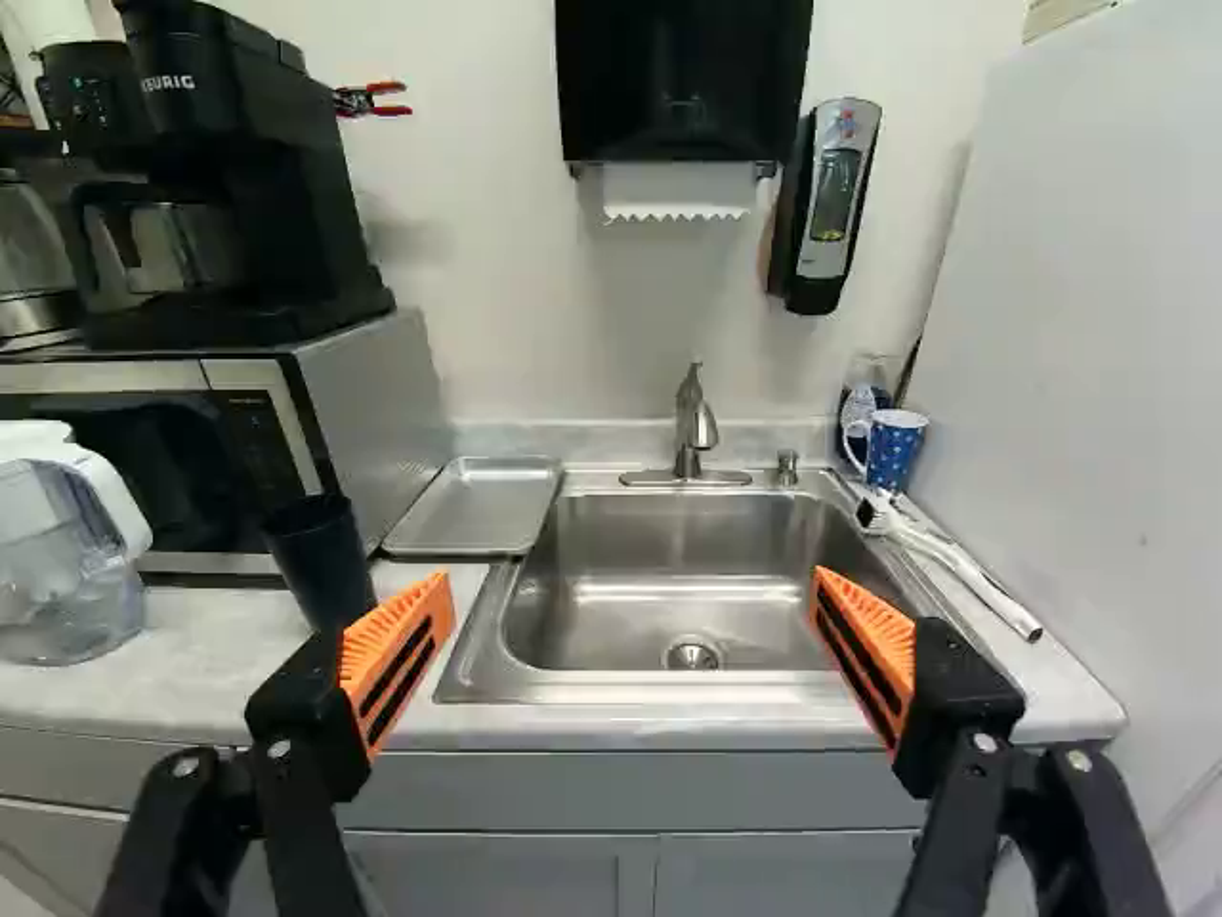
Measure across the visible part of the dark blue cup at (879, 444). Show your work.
Real span ~ 12.7 cm
Opposite edges: (865, 479), (894, 408)
Apparent span = sqrt((894 - 865)**2 + (479 - 408)**2) = 77 px
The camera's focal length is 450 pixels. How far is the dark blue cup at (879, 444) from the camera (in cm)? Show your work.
Depth = focal length * real span / apparent span = 450 * 12.7 / 77 = 74.2 cm
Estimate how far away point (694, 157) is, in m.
0.53
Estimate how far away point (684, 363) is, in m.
0.85
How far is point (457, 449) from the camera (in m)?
0.90
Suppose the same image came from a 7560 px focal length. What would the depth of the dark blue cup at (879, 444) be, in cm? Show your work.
Depth = focal length * real span / apparent span = 7560 * 12.7 / 77 = 1246.9 cm
